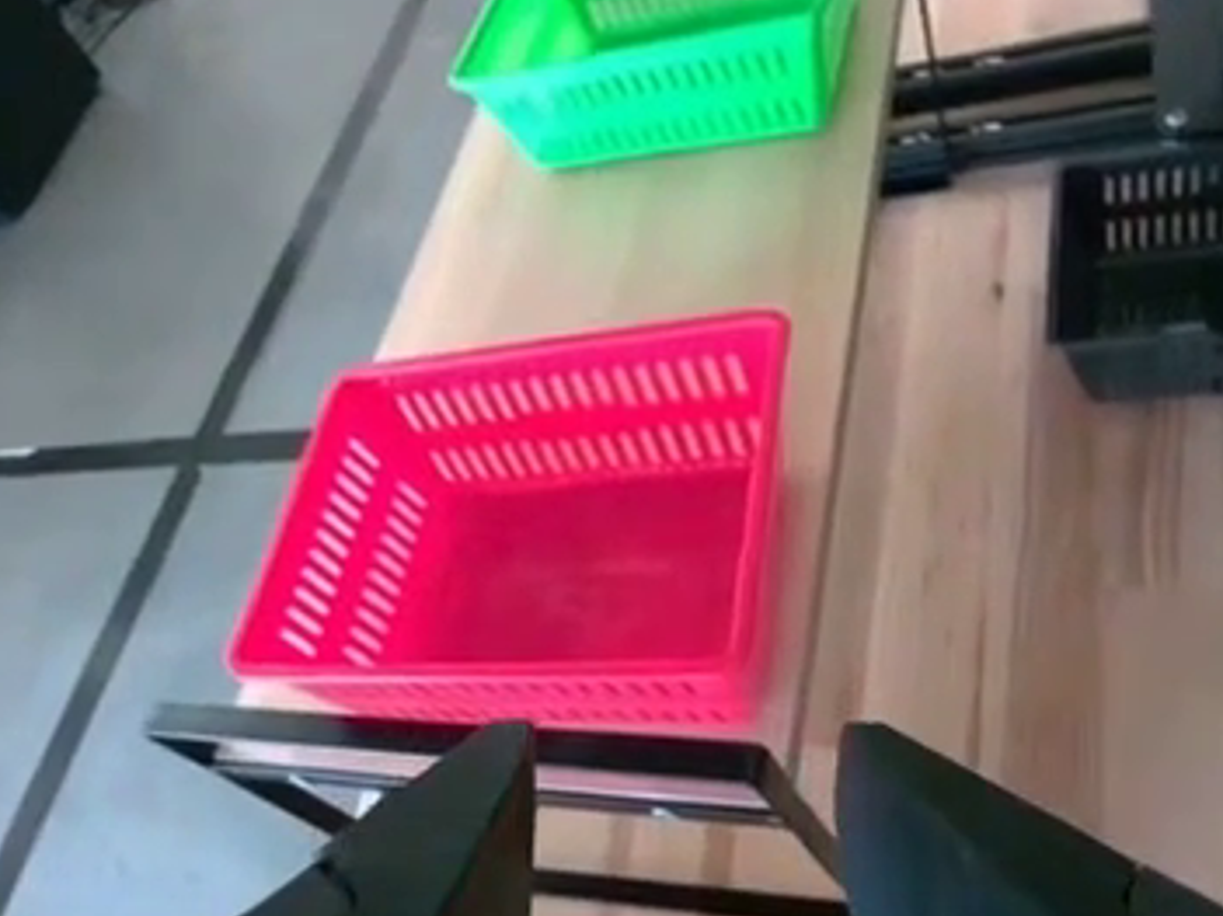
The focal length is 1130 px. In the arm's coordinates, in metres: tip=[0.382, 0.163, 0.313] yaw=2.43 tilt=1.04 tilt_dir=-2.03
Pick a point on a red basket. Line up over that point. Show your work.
Red basket: pixel (513, 572)
Spot straight below the gripper: below the picture
Error right in the picture ≈ -0.115 m
Error up in the picture ≈ 0.176 m
Picture right, in the arm's axes = (cos(yaw), sin(yaw)) = (cos(2.43), sin(2.43)) = (-0.757, 0.653)
Picture up, in the arm's axes = (-sin(yaw), cos(yaw)) = (-0.653, -0.757)
Move = error right · picture right + error up · picture up = -0.115 · (-0.757, 0.653) + 0.176 · (-0.653, -0.757) = (-0.028, -0.208) m
New position = tip + move = (0.382, 0.163) + (-0.028, -0.208) = (0.354, -0.045) m
Length of the move = √((-0.028)² + (-0.208)²) = 0.210 m
Lined up before moving (within 0.02 m)? 0.210 ≥ 0.02, so no
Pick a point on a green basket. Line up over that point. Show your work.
Green basket: pixel (653, 47)
Spot straight below the gripper: below the picture
Error right in the picture ≈ -0.038 m
Error up in the picture ≈ 0.357 m
Picture right, in the arm's axes = (cos(yaw), sin(yaw)) = (cos(2.43), sin(2.43)) = (-0.757, 0.653)
Picture up, in the arm's axes = (-sin(yaw), cos(yaw)) = (-0.653, -0.757)
Move = error right · picture right + error up · picture up = -0.038 · (-0.757, 0.653) + 0.357 · (-0.653, -0.757) = (-0.204, -0.295) m
New position = tip + move = (0.382, 0.163) + (-0.204, -0.295) = (0.178, -0.132) m
Length of the move = √((-0.204)² + (-0.295)²) = 0.359 m
Lined up before moving (within 0.02 m)? 0.359 ≥ 0.02, so no
